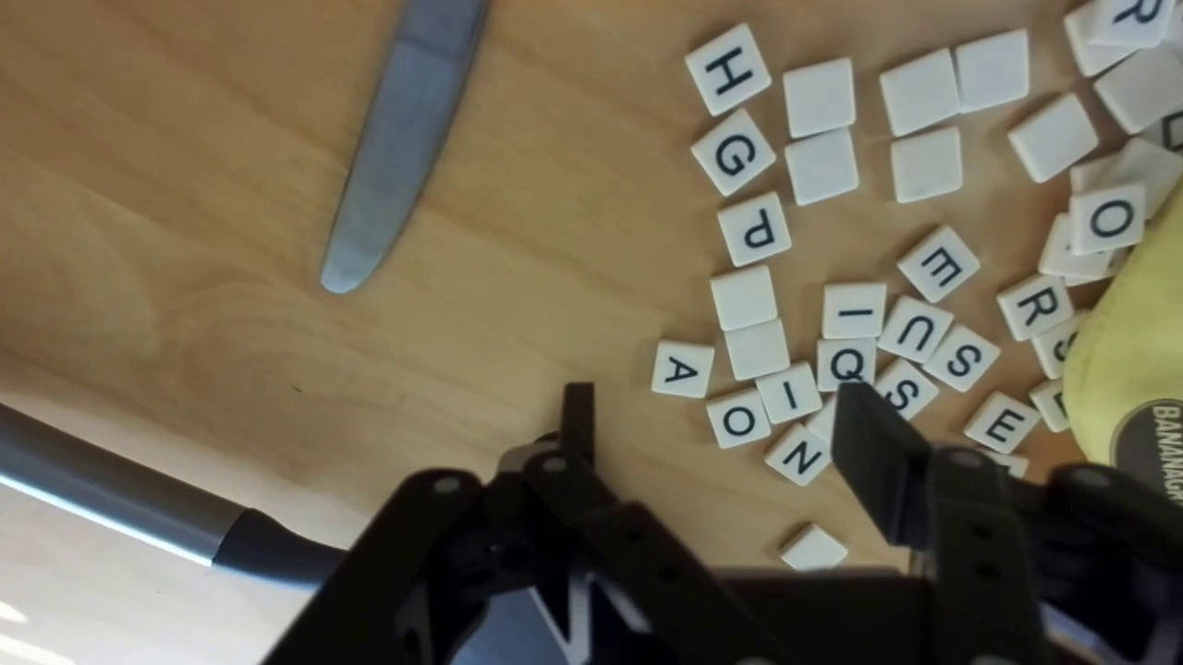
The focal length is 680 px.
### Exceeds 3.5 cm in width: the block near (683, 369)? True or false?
false

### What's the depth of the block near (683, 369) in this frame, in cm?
about 22.6 cm

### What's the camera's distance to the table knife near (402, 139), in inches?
about 7.9 in

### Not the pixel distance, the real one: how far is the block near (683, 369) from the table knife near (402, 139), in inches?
about 4.5 in

